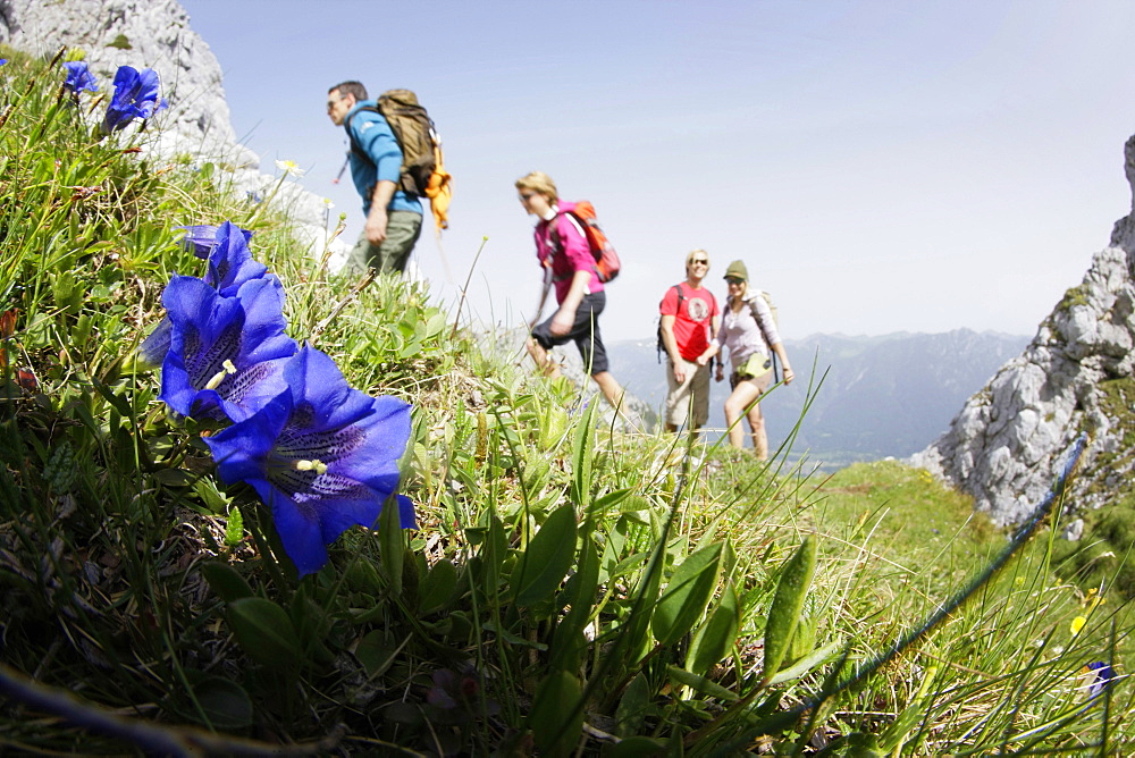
The straight-line distance between the dark backpack seen at (406,136) and the red backpack seen at (595,238) is 1.2 metres.
Checking the spot at (388,343) against the hiker seen at (569,287), the one with less depth is the spot at (388,343).
From where the picture was taken, the red backpack seen at (595,238) is about 4.4 metres away.
Along the camera's viewing axis, the spot at (381,611) is 1.5 metres out.
Seen from the camera, the dark backpack seen at (406,136) lies at a depth of 4.1 metres.
The spot at (120,444) and the spot at (388,343) are 0.8 metres apart.
The distance between the lens and the spot at (120,444) is 1.5 metres.
